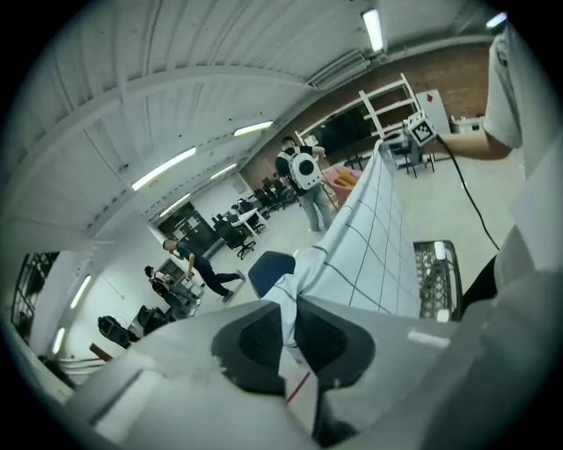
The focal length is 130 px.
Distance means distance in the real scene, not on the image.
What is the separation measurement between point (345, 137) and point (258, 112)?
84.73 inches

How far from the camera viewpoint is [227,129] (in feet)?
8.288

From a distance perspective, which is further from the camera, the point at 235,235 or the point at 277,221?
the point at 277,221

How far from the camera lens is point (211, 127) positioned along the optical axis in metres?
2.029

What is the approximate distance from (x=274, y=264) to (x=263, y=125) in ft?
10.741

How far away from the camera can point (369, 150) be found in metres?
2.813

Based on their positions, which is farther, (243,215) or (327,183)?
(243,215)

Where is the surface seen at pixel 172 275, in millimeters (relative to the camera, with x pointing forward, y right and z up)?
(2793, -2993, -1206)

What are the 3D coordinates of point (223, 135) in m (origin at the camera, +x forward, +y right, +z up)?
(2.704, -1.530, 2.351)

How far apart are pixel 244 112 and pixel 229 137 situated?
0.829 metres

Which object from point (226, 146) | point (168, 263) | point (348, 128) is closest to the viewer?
point (348, 128)

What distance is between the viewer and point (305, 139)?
3239 mm

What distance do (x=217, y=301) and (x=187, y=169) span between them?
11.229ft

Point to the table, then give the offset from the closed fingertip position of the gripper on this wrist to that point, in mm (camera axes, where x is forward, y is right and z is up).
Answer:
(248, 215), offset (3539, -1055, 462)

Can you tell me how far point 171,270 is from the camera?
2784 mm

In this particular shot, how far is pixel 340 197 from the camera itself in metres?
1.898

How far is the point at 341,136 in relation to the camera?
8.327 ft

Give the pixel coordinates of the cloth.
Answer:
(375,233)

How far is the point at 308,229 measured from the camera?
2.782 metres
